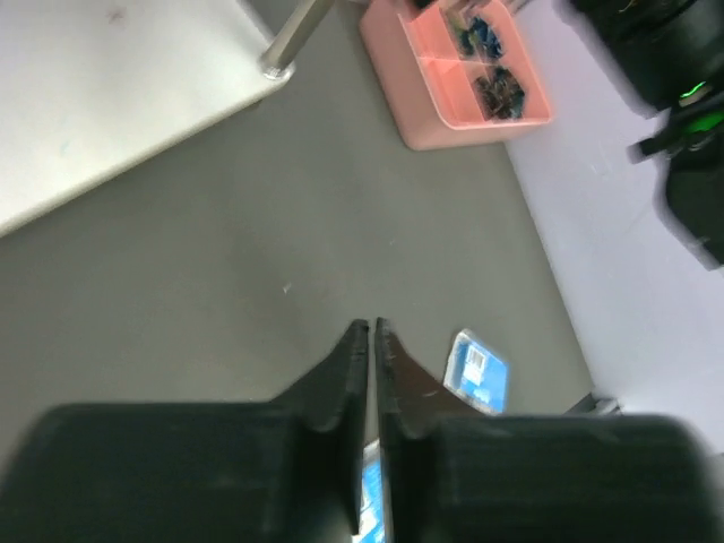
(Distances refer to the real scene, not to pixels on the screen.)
Operator: how far the spot at pixel [106, 93] from the spot at pixel [451, 86]
Robot: 47.9 centimeters.
Operator: How far into the scene is the post at [289, 45], counting from the camera?
Robot: 42.0 centimeters.
Operator: Compute the norm of the vector from the spot at pixel [303, 291] to the post at [289, 45].
Robot: 24.6 centimeters.
Operator: Give me the depth of the spot at pixel [39, 272].
Robot: 34.9 centimeters.
